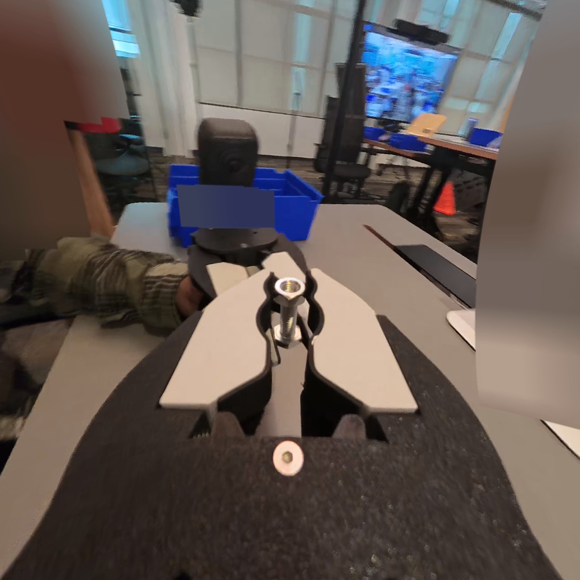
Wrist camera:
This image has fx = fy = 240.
Q: For this image, determine the depth of the spot at (x=29, y=333).
(a) 0.5 metres
(b) 1.0 metres
(c) 0.7 metres
(d) 0.4 metres
A: b
Q: Give me the range from the camera to the spot at (x=189, y=116).
(a) 13.8 metres
(b) 7.4 metres
(c) 3.9 metres
A: c
Q: Identify whichever of the spot at (x=541, y=568) and the spot at (x=380, y=174) lies farther from the camera.
(a) the spot at (x=380, y=174)
(b) the spot at (x=541, y=568)
A: a
Q: Please report the distance between the lens and the spot at (x=104, y=215).
(a) 0.7 metres
(b) 0.4 metres
A: a
Q: What is the depth value of the spot at (x=446, y=228)?
(a) 11.3 metres
(b) 5.8 metres
(c) 22.2 metres
(d) 2.9 metres
A: d
Q: Find the depth of the spot at (x=136, y=194).
(a) 0.5 metres
(b) 1.4 metres
(c) 0.9 metres
(d) 2.3 metres
A: d
Q: If you measured straight from the spot at (x=380, y=174) to the spot at (x=541, y=568) with a ruler, what would you get?
(a) 3.5 metres
(b) 5.4 metres
A: b
